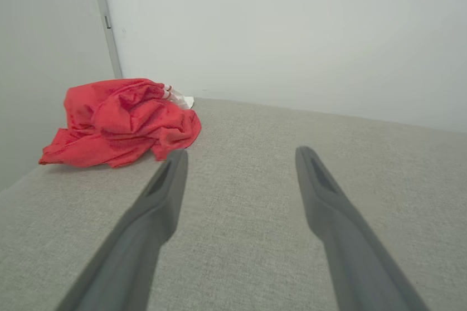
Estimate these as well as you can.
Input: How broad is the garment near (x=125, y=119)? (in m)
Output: approx. 0.109 meters
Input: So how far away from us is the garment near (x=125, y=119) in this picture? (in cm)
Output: approx. 31.0 centimeters
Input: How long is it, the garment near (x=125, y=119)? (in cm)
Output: approx. 17.2 centimeters
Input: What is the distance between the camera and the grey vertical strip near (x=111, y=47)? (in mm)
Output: approx. 776 millimeters
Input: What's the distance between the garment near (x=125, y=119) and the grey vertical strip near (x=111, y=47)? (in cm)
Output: approx. 58.6 centimeters
